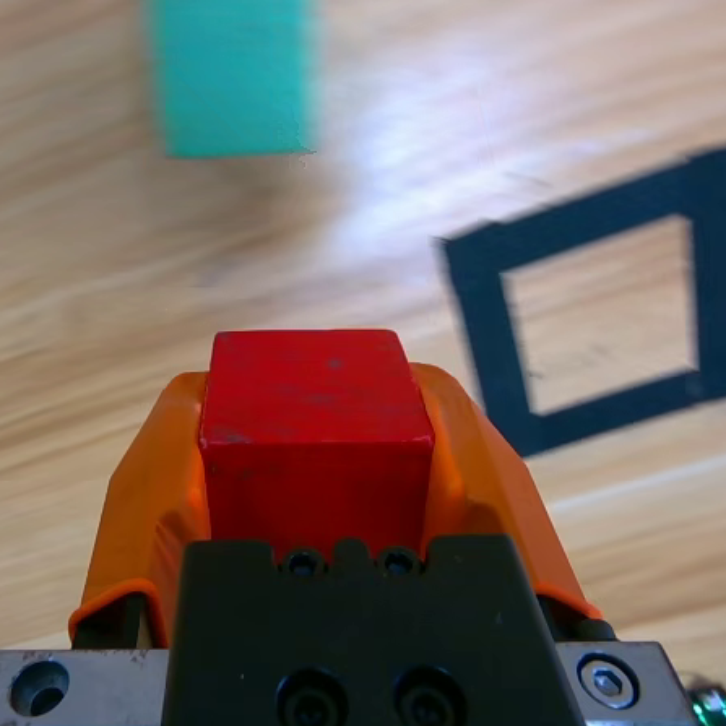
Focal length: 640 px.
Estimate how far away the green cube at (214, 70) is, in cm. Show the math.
Physical size ≈ 4.1 cm
Edges: (151, 74), (315, 66)
Size in pixels = √((315 − 151)² + (74 − 66)²) = 164 px
Depth = focal length × physical size ÷ size in pixels = 640 × 4.1 ÷ 164 = 16.0 cm
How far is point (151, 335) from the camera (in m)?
0.238
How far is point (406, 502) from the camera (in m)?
0.115
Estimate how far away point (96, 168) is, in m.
0.211
